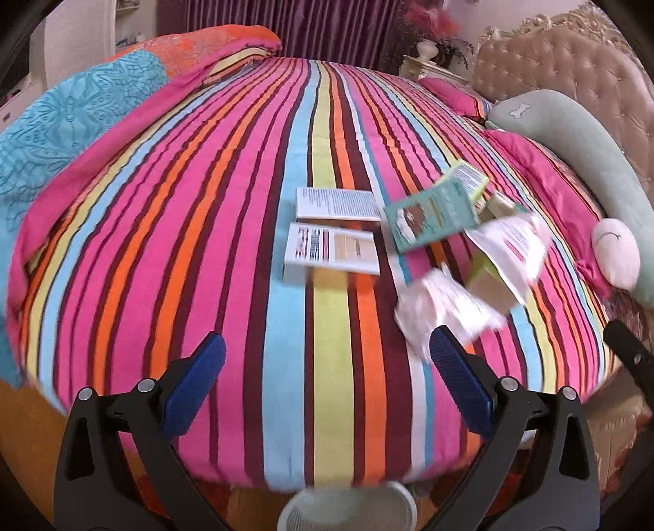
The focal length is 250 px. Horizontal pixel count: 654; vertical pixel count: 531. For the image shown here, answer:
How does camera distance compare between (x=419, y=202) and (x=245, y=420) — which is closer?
(x=245, y=420)

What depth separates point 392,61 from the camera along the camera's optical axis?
1888mm

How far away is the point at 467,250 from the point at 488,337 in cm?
11.6

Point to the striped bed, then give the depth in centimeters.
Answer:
(204, 229), 23.6 centimeters

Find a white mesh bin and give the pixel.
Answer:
[348, 507]

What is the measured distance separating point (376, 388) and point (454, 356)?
0.356ft

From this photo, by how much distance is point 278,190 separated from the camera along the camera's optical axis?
0.286 m

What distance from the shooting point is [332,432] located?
15.5 centimetres

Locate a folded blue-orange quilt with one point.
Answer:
(61,123)

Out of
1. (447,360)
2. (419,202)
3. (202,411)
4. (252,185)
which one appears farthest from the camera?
(252,185)

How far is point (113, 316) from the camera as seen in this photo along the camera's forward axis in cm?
16.3

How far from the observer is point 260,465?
0.135m

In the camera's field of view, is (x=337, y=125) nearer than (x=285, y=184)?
No

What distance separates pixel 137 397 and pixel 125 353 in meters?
0.147

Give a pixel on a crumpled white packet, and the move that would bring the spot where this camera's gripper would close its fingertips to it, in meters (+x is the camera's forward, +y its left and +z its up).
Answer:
[442, 306], offset (0.050, -0.091, 0.002)

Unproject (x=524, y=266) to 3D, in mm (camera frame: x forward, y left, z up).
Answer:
(179, -182, -1)

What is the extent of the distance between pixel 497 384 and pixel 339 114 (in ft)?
1.782

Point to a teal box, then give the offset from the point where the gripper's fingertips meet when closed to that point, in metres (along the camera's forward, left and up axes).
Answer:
(429, 221), offset (0.084, -0.095, 0.075)

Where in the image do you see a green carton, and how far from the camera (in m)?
(470, 180), 0.254 m

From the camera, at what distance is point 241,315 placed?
192mm

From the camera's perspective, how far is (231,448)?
13.7cm

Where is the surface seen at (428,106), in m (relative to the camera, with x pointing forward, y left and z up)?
(0.729, -0.372, 0.578)

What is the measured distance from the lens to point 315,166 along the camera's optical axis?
0.329 meters
